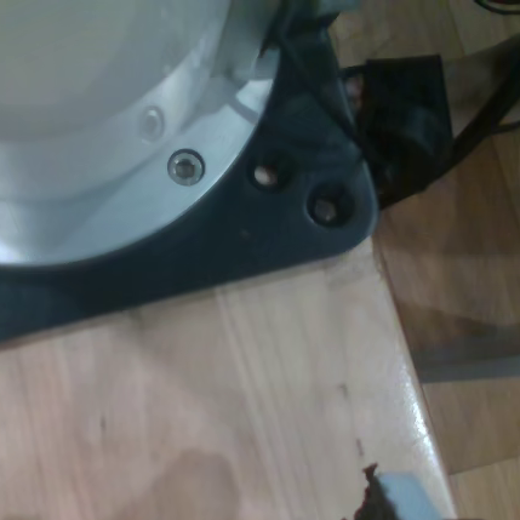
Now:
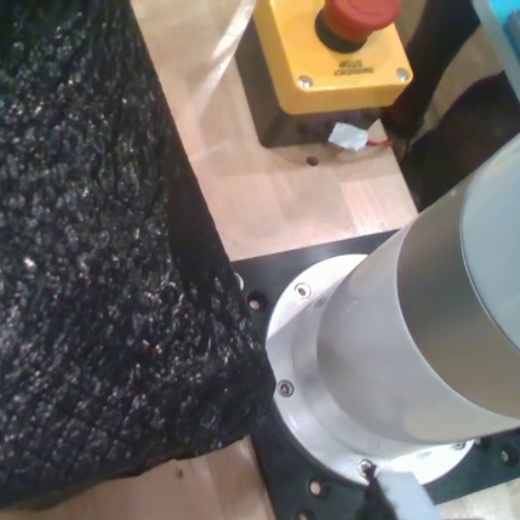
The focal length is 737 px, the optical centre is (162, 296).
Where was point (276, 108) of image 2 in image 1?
out of view
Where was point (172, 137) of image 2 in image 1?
out of view
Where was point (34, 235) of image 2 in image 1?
out of view
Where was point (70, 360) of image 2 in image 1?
out of view
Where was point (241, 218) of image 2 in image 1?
out of view
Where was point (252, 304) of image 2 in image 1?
out of view
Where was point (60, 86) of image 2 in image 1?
out of view
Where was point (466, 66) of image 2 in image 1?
out of view
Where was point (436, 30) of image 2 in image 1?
out of view
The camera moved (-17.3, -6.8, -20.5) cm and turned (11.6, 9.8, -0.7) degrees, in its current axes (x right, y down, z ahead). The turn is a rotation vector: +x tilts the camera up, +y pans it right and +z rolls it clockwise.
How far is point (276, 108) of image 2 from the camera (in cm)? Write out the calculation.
In image 1: out of view, so can't triangulate
Estimated depth ≈ 40.4 cm
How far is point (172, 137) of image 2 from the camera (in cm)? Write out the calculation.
In image 1: out of view, so can't triangulate
Estimated depth ≈ 32.4 cm
